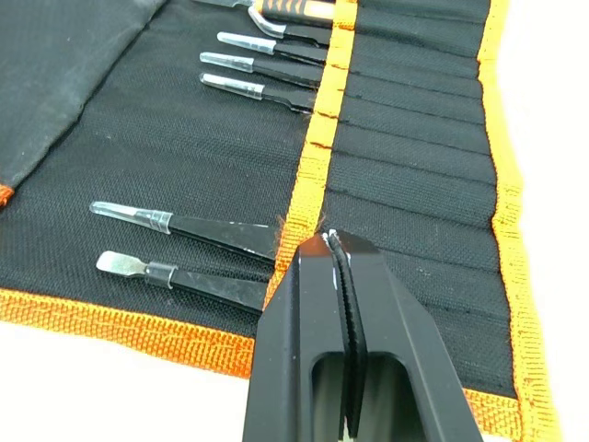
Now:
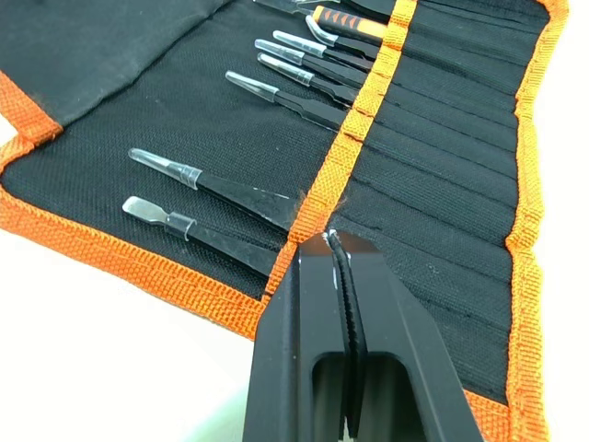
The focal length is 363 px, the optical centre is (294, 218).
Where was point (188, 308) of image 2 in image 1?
[185, 363]
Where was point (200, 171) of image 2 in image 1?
[170, 214]
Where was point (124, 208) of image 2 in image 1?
[98, 266]
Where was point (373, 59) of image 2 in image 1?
[326, 46]
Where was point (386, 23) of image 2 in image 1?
[333, 2]
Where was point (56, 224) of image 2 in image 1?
[28, 302]
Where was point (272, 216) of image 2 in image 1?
[255, 248]
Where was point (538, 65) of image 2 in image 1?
[496, 21]
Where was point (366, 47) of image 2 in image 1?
[317, 33]
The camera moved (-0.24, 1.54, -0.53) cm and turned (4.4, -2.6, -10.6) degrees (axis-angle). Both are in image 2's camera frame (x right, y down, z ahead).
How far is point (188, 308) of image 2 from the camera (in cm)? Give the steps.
In image 1: (185, 363)
Lens distortion: small
Without the rotation = (185, 363) rotated by (-4.4, 2.6, 10.6) degrees = (172, 372)
Parallax in y = 372 − 308 = 64 px
Pixels from centre = 372 − 218 = 154 px
Depth = (focal length × move down − pixels from centre × move ahead) ÷ parallax = (363 × 1.54 − 154 × (-0.53)) ÷ 64 = (559.02 − (-81.62)) ÷ 64 = 640.64 ÷ 64 = 10.0 cm
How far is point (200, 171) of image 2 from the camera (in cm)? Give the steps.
In image 1: (170, 214)
Lens distortion: small
Without the rotation = (170, 214) rotated by (-4.4, 2.6, 10.6) degrees = (188, 221)
Parallax in y = 221 − 171 = 50 px
Pixels from centre = 221 − 218 = 3 px
Depth = (focal length × move down − pixels from centre × move ahead) ÷ parallax = (363 × 1.54 − 3 × (-0.53)) ÷ 50 = (559.02 − (-1.59)) ÷ 50 = 560.61 ÷ 50 = 11.2 cm
